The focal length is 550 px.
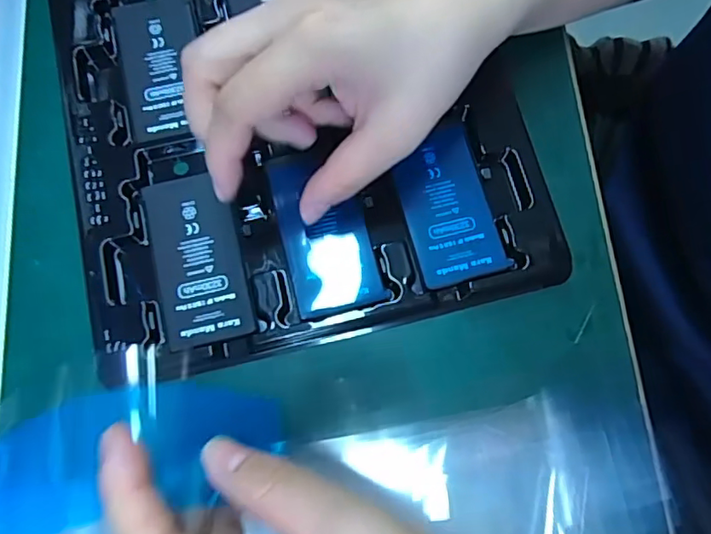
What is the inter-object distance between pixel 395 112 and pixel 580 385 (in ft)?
0.51

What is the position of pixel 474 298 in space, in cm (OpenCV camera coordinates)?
(5.8, 1.6, 27.1)

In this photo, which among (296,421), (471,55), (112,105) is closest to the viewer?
(471,55)

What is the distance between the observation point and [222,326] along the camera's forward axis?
261mm

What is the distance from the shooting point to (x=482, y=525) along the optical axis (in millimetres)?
252

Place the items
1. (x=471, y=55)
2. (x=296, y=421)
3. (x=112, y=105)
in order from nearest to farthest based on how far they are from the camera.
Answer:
(x=471, y=55) < (x=296, y=421) < (x=112, y=105)

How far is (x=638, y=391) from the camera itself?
0.858 ft

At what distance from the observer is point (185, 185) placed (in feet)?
0.92

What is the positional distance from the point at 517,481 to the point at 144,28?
30.1 centimetres

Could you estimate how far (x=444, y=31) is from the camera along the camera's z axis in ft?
0.73

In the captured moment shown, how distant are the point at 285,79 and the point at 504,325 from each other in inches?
6.06

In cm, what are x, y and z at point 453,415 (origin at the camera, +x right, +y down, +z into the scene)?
(4.6, 7.0, 25.9)

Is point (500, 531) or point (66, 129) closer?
point (500, 531)

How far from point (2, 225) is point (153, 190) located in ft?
0.25

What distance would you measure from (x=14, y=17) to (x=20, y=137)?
0.07 meters

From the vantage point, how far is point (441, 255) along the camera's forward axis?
27.2 cm

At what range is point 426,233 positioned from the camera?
0.28 meters

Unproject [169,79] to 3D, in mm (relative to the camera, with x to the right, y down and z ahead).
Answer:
(-99, -100, 295)

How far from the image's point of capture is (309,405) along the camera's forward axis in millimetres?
262

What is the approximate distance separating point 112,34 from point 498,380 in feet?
0.90

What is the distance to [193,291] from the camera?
0.27 m

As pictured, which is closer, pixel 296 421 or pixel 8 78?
pixel 296 421

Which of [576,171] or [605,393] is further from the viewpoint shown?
[576,171]
